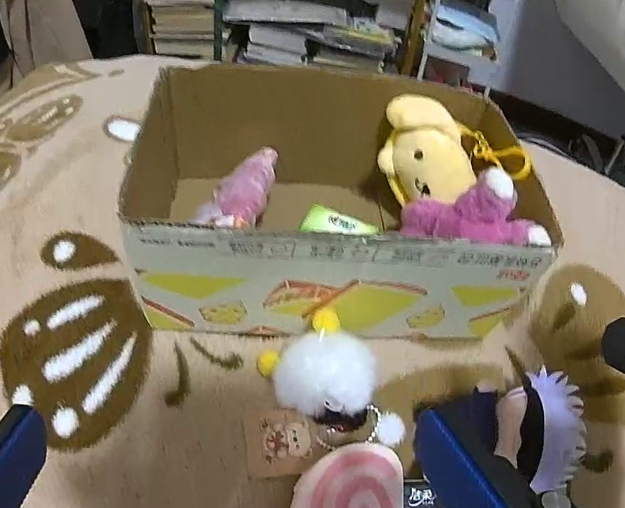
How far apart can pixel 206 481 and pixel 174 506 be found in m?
0.024

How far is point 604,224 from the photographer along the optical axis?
0.436m

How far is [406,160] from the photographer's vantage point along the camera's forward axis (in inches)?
12.27

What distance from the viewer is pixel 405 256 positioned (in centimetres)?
22.1

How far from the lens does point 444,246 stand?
0.705 ft

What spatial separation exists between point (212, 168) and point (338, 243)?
0.593 feet

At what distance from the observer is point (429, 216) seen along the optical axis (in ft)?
0.939

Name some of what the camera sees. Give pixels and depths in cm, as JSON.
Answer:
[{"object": "white pom-pom", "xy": [327, 373], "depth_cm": 23.0}, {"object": "cardboard box", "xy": [338, 287], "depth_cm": 24.2}]

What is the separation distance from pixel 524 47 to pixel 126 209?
140.7cm

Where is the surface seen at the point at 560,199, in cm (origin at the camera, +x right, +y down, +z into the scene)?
(28.4, -6.4, 44.8)

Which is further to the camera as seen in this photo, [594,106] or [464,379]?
[594,106]

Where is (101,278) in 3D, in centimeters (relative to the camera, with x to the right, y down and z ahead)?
(-14.7, 1.6, 28.7)

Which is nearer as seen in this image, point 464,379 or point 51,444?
point 51,444

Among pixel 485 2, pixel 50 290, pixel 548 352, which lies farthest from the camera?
pixel 485 2

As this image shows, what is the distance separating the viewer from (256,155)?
1.065 feet

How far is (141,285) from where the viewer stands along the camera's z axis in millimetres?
231

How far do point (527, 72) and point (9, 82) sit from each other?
152.0 cm

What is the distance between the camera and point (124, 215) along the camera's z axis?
0.653ft
